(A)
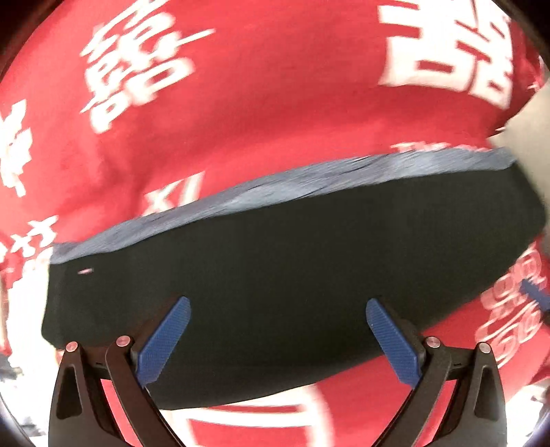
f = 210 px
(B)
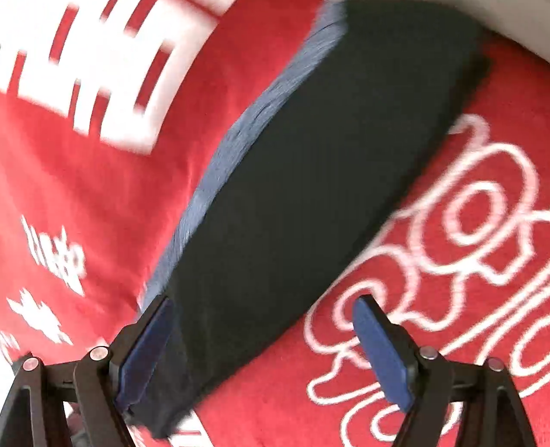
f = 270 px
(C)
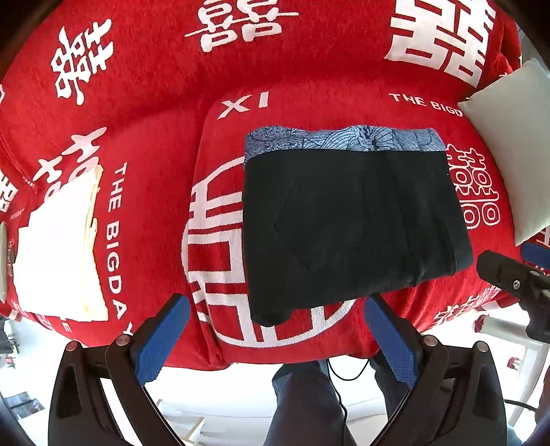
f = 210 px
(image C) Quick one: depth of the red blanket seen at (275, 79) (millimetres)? 340
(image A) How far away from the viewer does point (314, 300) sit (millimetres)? 162
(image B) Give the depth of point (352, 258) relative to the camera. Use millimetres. 146
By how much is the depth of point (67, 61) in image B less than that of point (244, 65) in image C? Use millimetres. 122
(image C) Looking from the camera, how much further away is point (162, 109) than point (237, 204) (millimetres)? 54
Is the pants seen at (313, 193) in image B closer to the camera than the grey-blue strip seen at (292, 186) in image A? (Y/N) Y
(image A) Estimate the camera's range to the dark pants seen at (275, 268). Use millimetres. 179
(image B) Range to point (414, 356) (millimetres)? 69
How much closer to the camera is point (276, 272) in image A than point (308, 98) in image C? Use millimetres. 158
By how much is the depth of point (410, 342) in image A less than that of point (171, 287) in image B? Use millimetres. 231
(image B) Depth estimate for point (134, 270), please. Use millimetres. 433
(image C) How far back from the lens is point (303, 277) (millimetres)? 203
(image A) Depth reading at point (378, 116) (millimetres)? 223
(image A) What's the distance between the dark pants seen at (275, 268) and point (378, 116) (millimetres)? 231
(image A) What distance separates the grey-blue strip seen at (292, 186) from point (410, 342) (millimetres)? 174
